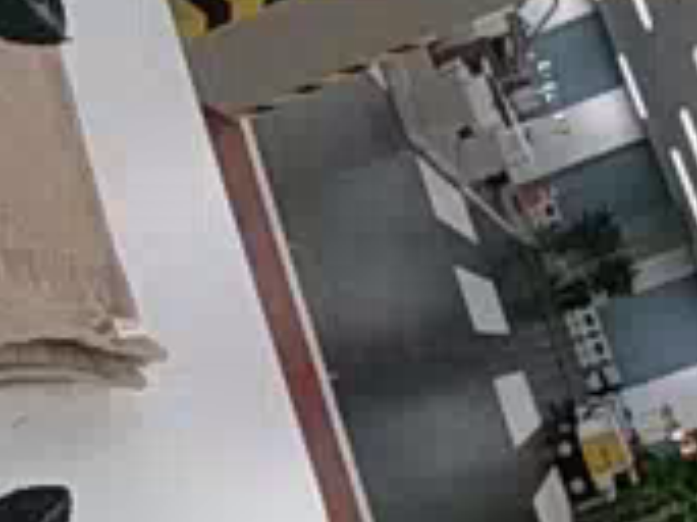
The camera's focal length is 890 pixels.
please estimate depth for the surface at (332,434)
~332cm
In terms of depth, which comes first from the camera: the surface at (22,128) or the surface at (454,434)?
The surface at (22,128)
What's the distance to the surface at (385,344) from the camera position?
~436cm
